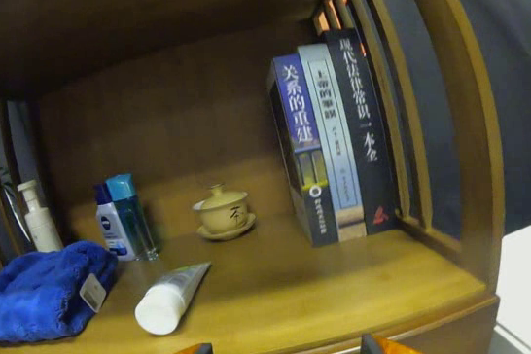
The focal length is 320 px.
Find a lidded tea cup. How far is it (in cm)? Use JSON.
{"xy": [224, 211], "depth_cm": 46.4}
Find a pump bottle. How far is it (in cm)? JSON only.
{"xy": [40, 218], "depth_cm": 42.0}
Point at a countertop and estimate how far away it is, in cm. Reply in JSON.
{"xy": [312, 294], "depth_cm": 27.3}
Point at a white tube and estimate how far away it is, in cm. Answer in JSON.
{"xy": [169, 300], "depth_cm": 25.2}
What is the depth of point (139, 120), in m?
0.507
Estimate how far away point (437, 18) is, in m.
0.163
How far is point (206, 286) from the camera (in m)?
0.334
